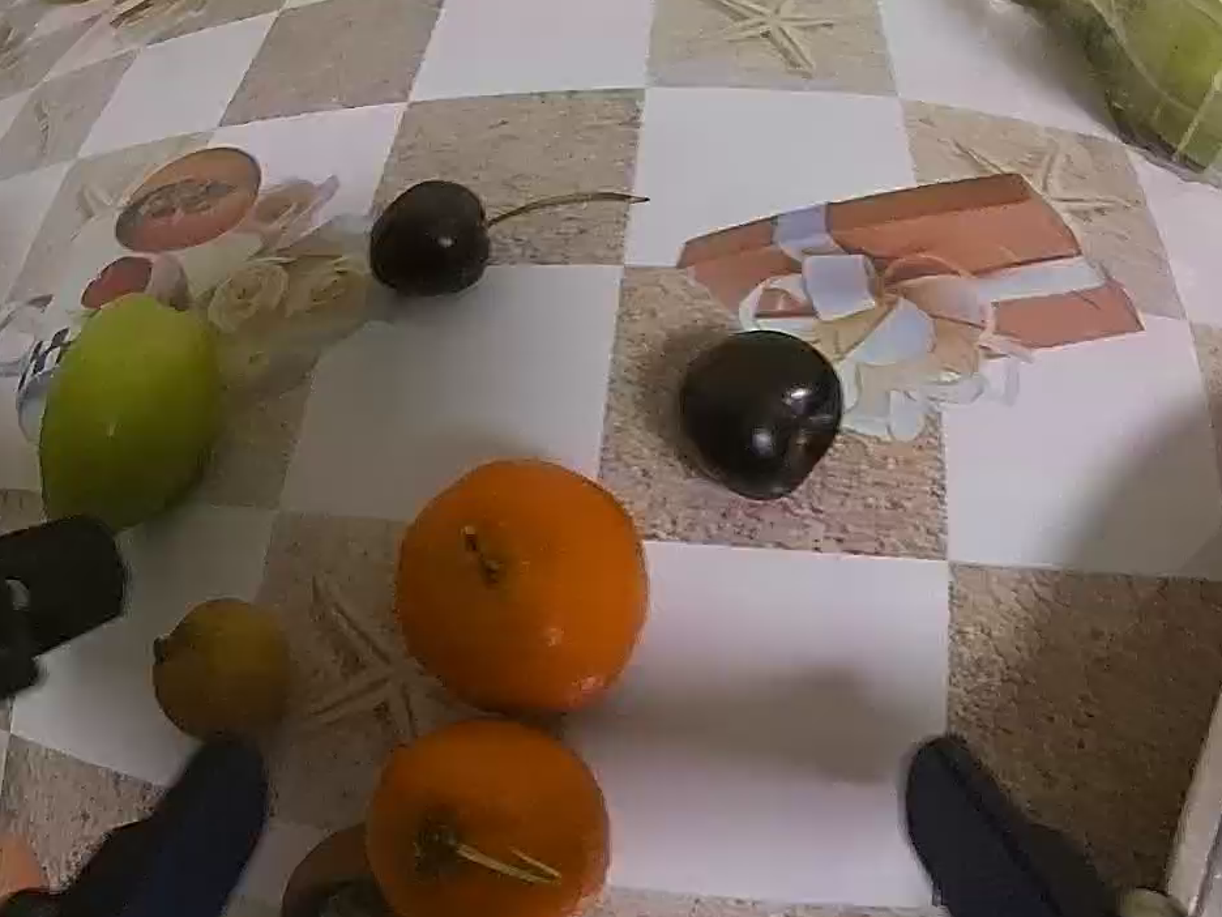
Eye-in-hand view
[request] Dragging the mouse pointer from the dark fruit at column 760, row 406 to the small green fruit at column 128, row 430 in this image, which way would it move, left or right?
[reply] left
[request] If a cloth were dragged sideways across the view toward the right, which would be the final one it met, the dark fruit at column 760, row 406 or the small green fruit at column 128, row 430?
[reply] the dark fruit
